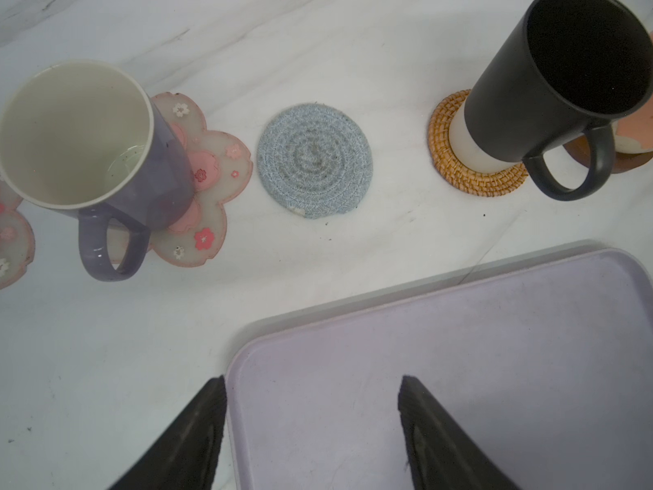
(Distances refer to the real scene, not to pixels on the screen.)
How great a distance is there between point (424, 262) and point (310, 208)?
0.370 feet

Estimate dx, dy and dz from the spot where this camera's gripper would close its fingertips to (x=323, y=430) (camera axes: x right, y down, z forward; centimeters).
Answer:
(0.1, 8.8, 12.3)

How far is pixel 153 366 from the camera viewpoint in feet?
0.701

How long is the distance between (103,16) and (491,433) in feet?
1.657

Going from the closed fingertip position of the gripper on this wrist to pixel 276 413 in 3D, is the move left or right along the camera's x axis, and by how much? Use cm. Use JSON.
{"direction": "left", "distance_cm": 3.6}

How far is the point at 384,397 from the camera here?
22.9cm

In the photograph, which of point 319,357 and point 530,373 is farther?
point 530,373

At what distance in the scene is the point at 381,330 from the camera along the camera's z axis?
0.777ft

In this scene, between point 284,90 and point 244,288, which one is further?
point 284,90

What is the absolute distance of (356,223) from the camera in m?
0.253

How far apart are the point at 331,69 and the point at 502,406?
32.8cm

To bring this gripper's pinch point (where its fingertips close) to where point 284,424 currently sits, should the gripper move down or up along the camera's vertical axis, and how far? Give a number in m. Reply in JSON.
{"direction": "down", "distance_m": 0.082}

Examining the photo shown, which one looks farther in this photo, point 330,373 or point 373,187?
point 373,187

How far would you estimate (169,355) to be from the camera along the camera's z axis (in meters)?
0.216

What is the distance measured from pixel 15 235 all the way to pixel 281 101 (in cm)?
25.2

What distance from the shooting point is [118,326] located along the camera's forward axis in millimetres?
215

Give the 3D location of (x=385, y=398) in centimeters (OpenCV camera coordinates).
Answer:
(4.8, 11.7, 22.9)

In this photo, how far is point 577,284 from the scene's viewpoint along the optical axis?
26.5cm

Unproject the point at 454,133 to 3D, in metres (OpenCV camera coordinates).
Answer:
(0.118, -0.098, 0.260)

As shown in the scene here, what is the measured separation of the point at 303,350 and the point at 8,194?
0.279 meters

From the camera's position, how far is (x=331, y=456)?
21.7 centimetres

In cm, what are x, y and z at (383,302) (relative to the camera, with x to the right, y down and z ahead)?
(4.9, 4.6, 24.4)

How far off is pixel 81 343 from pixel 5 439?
0.251ft

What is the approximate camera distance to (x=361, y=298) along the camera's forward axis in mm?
242

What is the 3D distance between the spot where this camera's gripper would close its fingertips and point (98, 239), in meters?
0.149
